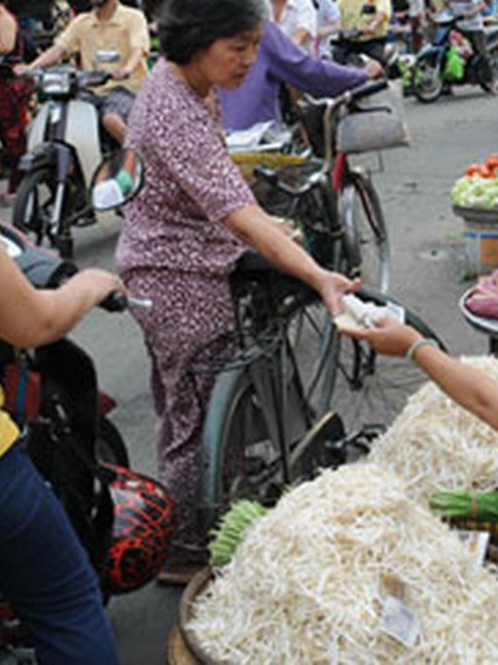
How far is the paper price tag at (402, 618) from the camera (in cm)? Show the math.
Edges: (400, 599), (400, 643)
Real span ≈ 10.0 cm
Span in the image = 643 − 599 = 44 px
Focal length ≈ 1120 px
Depth = focal length × real span / span in the image = 1120 × 10.0 / 44 = 254.5 cm
